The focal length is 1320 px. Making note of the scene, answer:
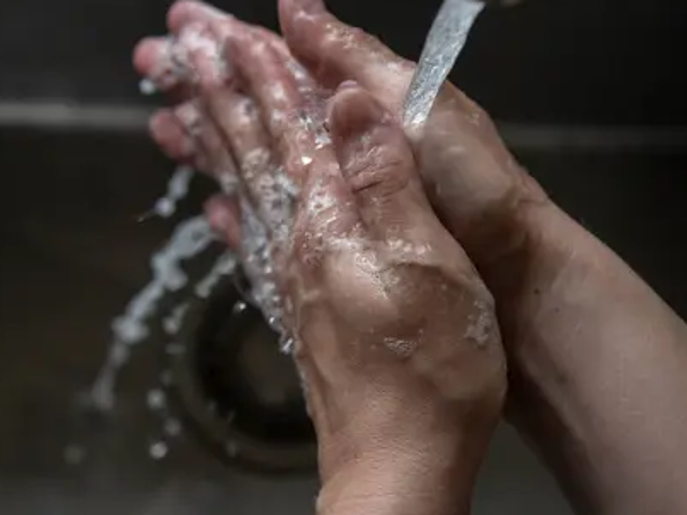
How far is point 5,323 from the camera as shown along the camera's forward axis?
0.95m

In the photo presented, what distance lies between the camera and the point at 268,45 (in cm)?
79

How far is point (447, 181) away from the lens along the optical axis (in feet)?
2.19

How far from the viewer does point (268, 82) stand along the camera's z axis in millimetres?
779

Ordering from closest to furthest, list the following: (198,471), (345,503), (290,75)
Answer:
(345,503) < (290,75) < (198,471)

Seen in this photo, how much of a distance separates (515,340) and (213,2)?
35cm

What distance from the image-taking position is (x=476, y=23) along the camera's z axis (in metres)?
0.94

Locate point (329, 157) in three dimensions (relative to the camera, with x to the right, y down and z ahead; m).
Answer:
(-0.01, -0.05, 0.72)

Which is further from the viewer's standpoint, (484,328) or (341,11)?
(341,11)

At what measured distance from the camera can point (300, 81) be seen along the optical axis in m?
0.78

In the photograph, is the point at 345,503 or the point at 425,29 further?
the point at 425,29

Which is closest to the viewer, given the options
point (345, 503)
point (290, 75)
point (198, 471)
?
point (345, 503)

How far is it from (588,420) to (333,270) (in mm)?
151

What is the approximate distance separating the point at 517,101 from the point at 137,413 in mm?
375

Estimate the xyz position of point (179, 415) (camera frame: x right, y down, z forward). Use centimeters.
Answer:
(-12, 11, 94)

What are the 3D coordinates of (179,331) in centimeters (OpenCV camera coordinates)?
(-12, 5, 97)

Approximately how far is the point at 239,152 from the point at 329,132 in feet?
0.48

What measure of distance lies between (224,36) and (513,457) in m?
0.37

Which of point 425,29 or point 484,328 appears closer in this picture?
point 484,328

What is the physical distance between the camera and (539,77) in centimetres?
100

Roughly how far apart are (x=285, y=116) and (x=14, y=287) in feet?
0.99

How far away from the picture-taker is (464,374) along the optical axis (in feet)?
2.02

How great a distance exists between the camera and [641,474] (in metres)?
0.64
